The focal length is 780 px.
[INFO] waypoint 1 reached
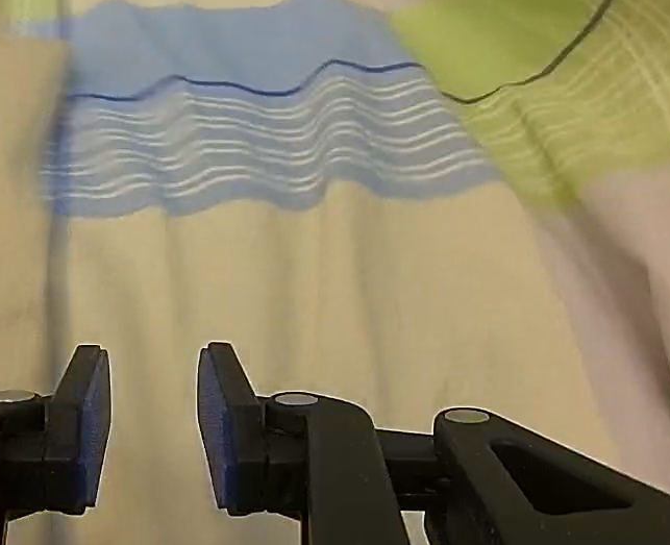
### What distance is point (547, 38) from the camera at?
11.6 inches

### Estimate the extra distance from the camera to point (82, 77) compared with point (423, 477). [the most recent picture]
9.2 inches

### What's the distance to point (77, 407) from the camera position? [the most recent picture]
4.0 inches

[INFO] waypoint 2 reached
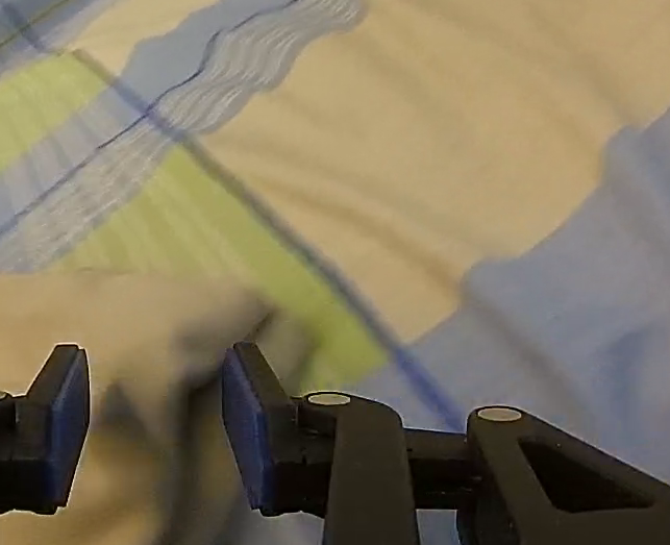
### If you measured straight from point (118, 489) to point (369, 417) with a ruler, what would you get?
2.7 inches

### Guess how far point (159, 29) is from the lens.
16.0 inches

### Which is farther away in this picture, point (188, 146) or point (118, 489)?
point (188, 146)

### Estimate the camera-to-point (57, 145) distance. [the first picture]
11.7 inches

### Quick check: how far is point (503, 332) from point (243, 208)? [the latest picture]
3.9 inches

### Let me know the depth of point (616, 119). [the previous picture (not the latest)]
10.7 inches

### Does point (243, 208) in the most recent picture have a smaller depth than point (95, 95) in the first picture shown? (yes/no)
yes

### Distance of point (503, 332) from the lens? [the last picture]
6.5 inches

